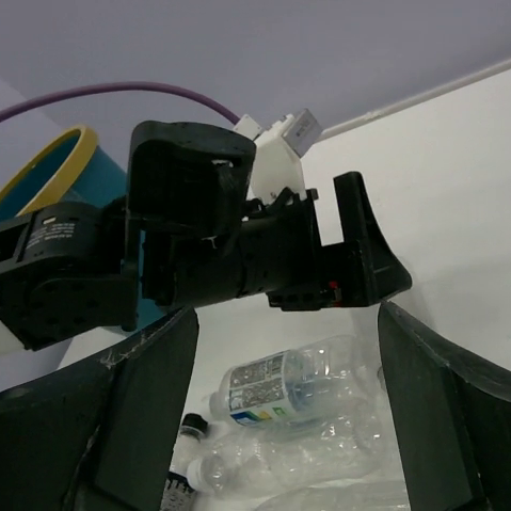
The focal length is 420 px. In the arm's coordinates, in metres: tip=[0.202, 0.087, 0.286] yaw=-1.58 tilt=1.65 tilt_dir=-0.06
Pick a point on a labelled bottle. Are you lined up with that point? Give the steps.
Labelled bottle: at (291, 386)
Where the gripper would land if lowered straight down: (494, 504)
Offset right in the picture ≈ -0.139 m
Offset up in the picture ≈ 0.109 m
Picture right, in the arm's axes = (cos(yaw), sin(yaw)) = (cos(-1.58), sin(-1.58)) = (-0.009, -1.000)
Picture up, in the arm's axes = (-sin(yaw), cos(yaw)) = (1.000, -0.009)
Move = offset right × picture right + offset up × picture up = -0.139 × (-0.009, -1.000) + 0.109 × (1.000, -0.009) = (0.110, 0.138) m
Target = tip + move = (0.202, 0.087) + (0.110, 0.138) = (0.312, 0.225) m
Length of the move = √(0.110² + 0.138²) = 0.176 m
Lined up (within 0.02 m)? 0.176 ≥ 0.02, so no
